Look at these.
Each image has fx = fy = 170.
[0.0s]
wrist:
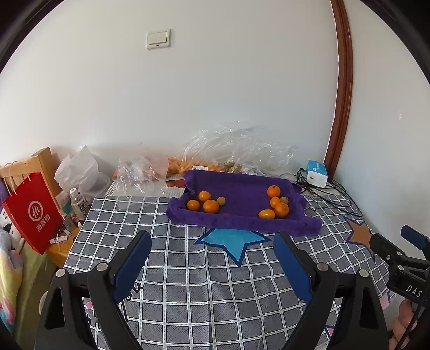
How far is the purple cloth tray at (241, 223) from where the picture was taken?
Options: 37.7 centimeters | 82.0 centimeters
37.7 centimeters
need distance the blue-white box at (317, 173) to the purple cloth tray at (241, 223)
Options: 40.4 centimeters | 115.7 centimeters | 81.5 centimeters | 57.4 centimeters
40.4 centimeters
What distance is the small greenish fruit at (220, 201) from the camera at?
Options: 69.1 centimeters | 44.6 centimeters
44.6 centimeters
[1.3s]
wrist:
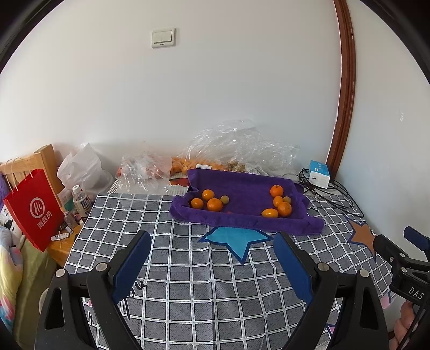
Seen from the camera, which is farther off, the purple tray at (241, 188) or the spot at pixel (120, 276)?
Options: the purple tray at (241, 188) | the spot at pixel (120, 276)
the purple tray at (241, 188)
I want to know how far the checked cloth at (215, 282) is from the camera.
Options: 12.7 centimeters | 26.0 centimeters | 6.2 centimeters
26.0 centimeters
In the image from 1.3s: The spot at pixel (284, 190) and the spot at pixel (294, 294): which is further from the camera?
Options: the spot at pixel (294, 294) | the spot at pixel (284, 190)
the spot at pixel (284, 190)
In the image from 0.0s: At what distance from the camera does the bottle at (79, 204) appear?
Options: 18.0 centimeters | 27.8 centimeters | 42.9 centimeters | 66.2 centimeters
42.9 centimeters
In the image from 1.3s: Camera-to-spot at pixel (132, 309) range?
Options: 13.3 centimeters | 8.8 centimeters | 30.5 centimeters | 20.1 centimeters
20.1 centimeters
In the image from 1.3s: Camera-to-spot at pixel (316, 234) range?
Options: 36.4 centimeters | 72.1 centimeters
36.4 centimeters
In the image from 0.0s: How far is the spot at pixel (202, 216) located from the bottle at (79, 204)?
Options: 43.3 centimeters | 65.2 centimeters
43.3 centimeters
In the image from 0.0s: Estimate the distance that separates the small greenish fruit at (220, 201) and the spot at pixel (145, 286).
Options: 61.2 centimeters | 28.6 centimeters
28.6 centimeters
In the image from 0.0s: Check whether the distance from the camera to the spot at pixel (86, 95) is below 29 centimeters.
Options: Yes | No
No
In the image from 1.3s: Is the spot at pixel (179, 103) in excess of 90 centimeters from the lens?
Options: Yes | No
No
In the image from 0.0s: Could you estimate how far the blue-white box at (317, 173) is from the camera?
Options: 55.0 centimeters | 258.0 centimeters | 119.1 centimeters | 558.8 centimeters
55.0 centimeters
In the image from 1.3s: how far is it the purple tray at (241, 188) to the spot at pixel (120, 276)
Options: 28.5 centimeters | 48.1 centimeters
48.1 centimeters
